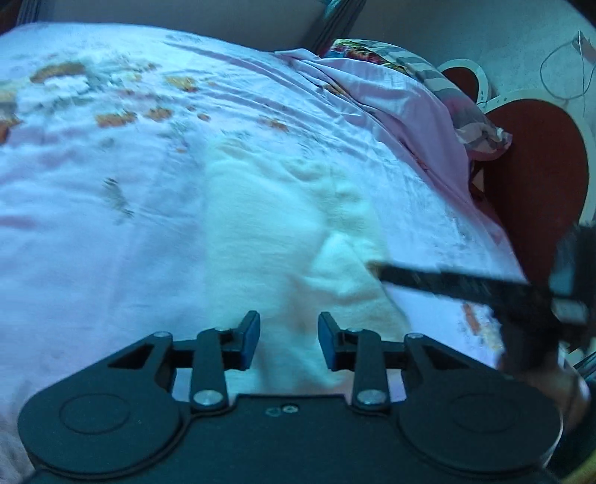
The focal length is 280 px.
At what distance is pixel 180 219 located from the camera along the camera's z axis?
9.26 inches

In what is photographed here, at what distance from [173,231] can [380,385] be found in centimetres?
20.8

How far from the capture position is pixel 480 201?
2.803 ft

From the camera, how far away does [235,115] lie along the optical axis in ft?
1.36

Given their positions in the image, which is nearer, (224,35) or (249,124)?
(249,124)

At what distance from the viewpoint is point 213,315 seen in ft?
0.62

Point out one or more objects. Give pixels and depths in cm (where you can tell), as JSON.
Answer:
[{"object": "pale pink floral bedsheet", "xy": [112, 179], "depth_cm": 22.1}, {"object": "cream-white knitted garment", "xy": [283, 238]}]

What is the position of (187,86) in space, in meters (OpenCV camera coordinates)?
(-0.192, -0.307, 0.419)

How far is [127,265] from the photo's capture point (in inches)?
7.09

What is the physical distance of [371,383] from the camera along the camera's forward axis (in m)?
0.07

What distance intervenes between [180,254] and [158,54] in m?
0.60

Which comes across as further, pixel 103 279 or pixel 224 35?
pixel 224 35

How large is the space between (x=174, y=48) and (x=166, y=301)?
2.422 feet

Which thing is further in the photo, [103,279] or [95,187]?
[95,187]

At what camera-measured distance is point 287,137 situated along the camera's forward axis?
435mm

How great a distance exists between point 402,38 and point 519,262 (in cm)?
159.2

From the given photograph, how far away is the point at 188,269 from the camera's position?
0.678ft

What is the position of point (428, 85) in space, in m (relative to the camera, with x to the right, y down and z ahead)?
(0.459, -0.559, 0.722)
